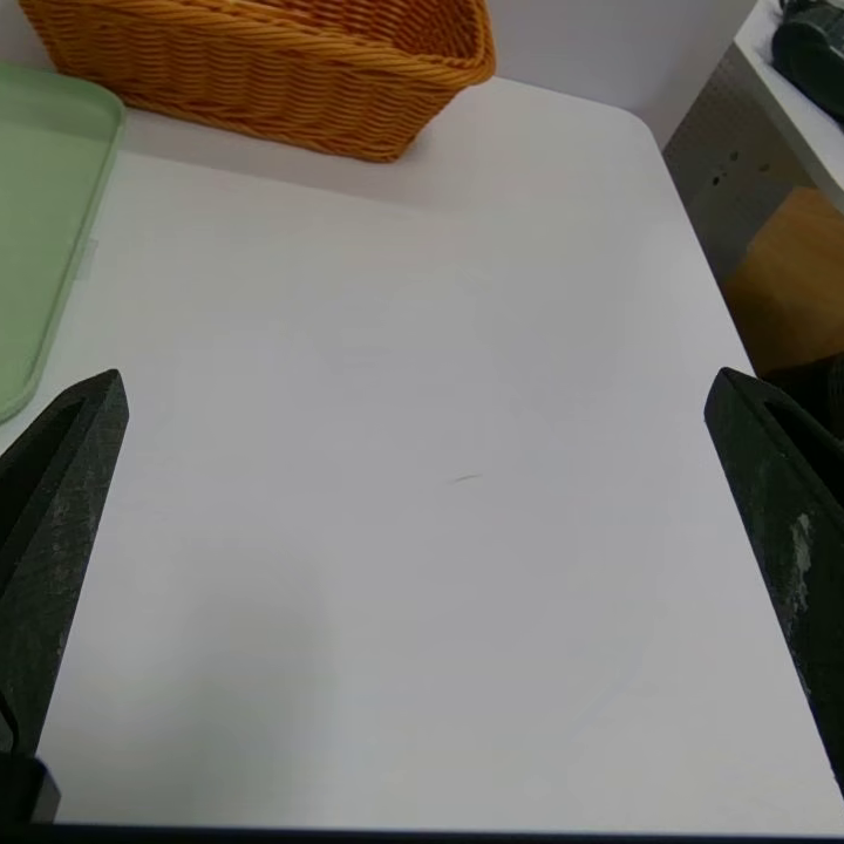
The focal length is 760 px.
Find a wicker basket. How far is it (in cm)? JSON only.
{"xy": [319, 74], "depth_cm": 43.1}
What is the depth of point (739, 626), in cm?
34.5
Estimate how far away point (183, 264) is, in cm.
40.2
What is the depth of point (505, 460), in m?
0.372
